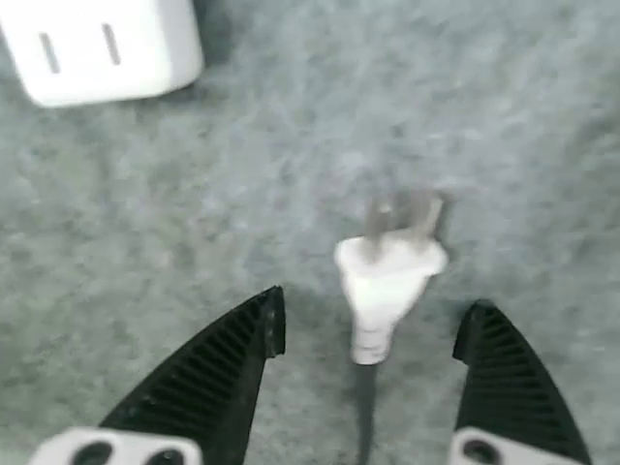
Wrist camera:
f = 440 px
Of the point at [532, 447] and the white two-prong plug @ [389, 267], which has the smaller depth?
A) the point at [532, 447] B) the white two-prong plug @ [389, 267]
A
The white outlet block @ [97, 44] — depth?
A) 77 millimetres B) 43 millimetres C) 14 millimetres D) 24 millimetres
A
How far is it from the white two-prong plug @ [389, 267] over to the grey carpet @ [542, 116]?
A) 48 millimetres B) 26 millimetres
A
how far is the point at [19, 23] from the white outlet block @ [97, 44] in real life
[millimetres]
14 millimetres.
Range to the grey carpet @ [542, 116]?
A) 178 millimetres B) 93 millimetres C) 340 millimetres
B
